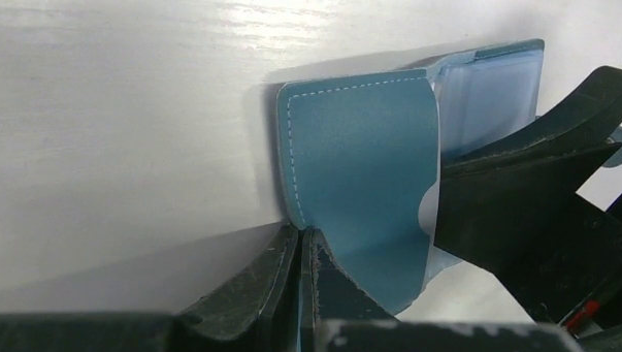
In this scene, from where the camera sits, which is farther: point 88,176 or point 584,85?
point 584,85

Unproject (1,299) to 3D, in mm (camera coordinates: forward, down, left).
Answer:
(101, 28, 71)

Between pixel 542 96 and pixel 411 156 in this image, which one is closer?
pixel 411 156

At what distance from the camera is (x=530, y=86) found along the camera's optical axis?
0.734 feet

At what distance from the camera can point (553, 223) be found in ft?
0.616

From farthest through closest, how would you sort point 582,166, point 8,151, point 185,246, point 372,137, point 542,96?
point 542,96 → point 582,166 → point 372,137 → point 185,246 → point 8,151

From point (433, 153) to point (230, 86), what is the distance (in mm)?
80

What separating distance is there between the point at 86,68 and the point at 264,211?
66 mm

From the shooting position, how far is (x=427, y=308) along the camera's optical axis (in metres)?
0.225

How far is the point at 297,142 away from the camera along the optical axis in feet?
0.459

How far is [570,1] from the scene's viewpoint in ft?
0.845

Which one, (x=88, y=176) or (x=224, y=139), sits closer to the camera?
(x=88, y=176)

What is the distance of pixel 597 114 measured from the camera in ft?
0.578

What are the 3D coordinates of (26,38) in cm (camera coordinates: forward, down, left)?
(9.5, -2.9, 6.0)

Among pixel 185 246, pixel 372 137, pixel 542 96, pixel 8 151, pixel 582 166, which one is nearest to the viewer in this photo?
pixel 8 151

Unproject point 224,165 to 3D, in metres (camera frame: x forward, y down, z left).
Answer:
(0.132, -0.003, 0.025)

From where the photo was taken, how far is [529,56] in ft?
0.719

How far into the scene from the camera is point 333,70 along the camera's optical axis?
15.2 centimetres

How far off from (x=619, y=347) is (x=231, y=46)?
11.9 cm

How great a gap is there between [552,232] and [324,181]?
10.8 centimetres

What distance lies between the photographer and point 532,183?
6.97 inches

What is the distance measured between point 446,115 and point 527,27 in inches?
3.54

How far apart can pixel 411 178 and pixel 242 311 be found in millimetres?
100
